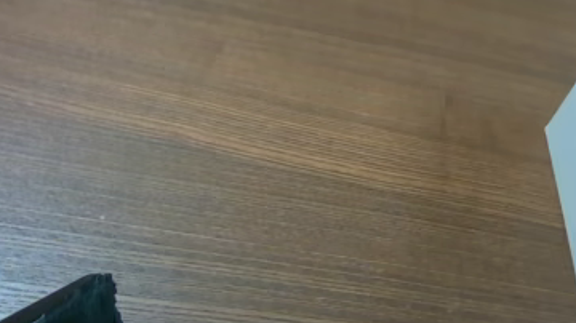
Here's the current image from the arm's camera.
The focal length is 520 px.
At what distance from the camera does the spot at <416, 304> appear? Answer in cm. 25.8
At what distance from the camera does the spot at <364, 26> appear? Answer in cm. 41.2
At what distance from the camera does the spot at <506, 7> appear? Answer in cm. 46.9
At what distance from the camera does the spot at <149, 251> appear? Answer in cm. 26.2
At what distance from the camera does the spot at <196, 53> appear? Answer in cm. 35.9
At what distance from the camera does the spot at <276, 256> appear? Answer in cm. 26.7
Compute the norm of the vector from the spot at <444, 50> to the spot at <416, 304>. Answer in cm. 22.8
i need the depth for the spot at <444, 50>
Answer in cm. 40.6
